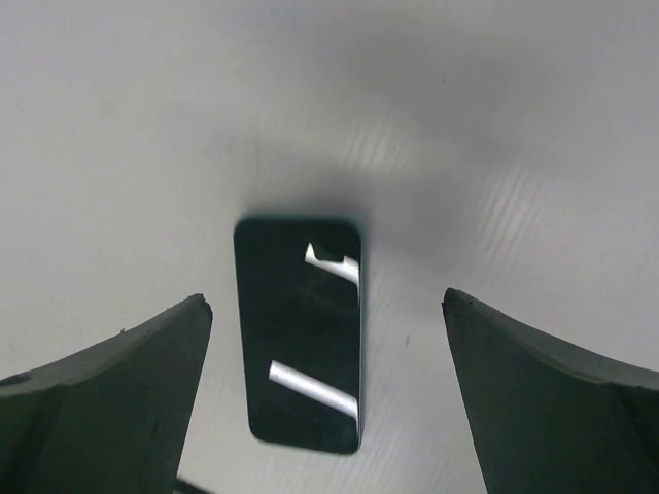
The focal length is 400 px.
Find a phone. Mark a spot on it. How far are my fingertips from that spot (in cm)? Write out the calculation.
Where the fingertips would meet: at (327, 300), depth ~ 14.9 cm
Phone: at (300, 334), depth ~ 23.3 cm
Forward = object depth - fingertip depth = 23.3 - 14.9 = 8.4 cm
Right of the fingertips ~ -1.6 cm
Down from the fingertips ~ 3.0 cm
Straight-line distance = sqrt(forward**2 + right**2 + down**2) = sqrt(8.4**2 + (-1.6)**2 + 3.0**2) = 9.1 cm
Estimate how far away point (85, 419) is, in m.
0.074
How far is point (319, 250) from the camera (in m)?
0.219
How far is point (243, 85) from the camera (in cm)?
21.3
